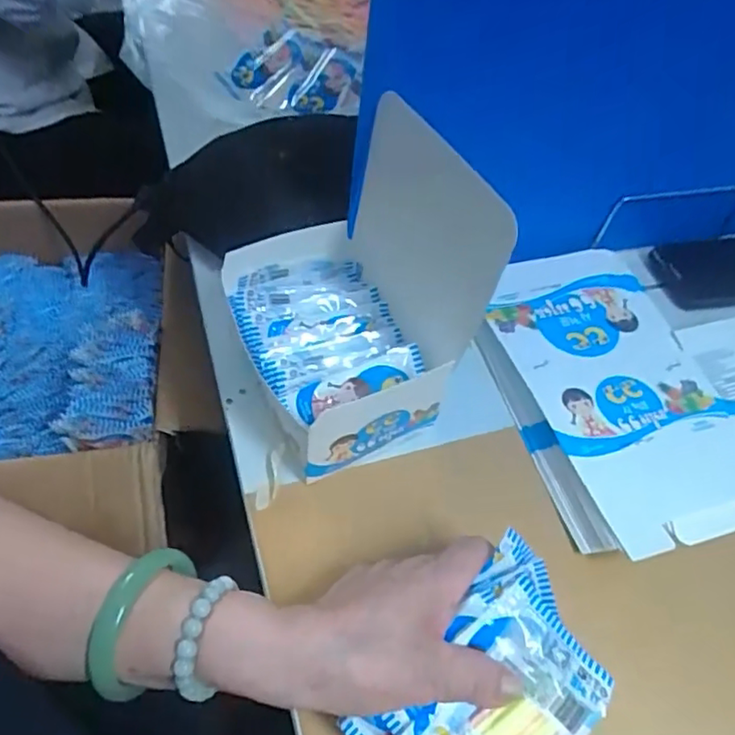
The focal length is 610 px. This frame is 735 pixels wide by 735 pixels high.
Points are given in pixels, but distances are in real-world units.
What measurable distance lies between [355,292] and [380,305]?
0.072 ft

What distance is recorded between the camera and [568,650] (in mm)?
326

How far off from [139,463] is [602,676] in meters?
0.40

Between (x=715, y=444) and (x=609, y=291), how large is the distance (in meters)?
0.15

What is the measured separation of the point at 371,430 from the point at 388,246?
140 mm

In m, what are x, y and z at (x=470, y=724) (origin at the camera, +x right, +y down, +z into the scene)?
(0.052, 0.181, 0.308)

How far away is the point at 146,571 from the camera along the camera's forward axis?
329mm

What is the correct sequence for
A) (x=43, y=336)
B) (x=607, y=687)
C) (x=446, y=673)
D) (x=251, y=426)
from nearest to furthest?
(x=446, y=673), (x=607, y=687), (x=251, y=426), (x=43, y=336)

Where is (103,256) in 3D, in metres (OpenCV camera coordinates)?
(-0.335, -0.140, 0.770)

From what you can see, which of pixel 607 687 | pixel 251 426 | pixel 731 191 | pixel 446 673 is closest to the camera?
pixel 446 673

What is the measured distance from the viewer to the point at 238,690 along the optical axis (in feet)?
0.94

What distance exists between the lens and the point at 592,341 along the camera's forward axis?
1.606ft

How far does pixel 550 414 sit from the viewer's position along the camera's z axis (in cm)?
44.3

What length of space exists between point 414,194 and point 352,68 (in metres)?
0.38

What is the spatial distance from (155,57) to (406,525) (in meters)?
0.61

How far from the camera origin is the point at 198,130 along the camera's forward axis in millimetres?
686

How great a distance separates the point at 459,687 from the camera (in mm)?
295

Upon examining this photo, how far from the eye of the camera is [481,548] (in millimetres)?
340

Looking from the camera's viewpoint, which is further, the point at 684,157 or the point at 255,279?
the point at 684,157

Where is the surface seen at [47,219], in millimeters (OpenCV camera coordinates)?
(-379, -175, 720)

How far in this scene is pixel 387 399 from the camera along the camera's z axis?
14.62 inches

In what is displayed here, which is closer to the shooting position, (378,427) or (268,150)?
(378,427)
